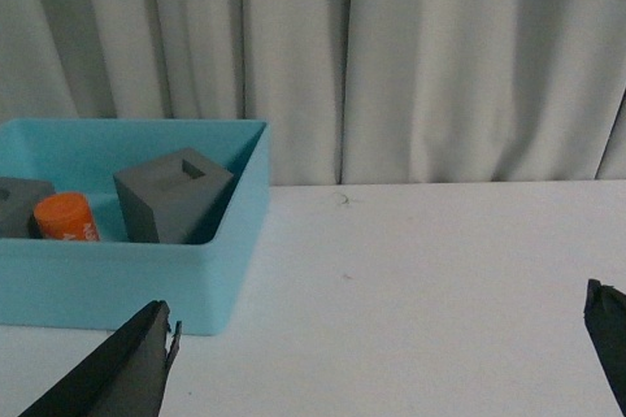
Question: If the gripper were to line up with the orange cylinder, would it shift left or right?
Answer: left

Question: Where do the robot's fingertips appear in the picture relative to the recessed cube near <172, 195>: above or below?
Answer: Below

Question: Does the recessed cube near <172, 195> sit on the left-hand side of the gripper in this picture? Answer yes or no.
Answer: Yes

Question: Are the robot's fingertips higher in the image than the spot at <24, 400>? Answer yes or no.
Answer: Yes

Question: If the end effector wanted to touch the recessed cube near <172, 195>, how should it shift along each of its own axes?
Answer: Left 14.3 cm; down 17.7 cm; forward 34.0 cm

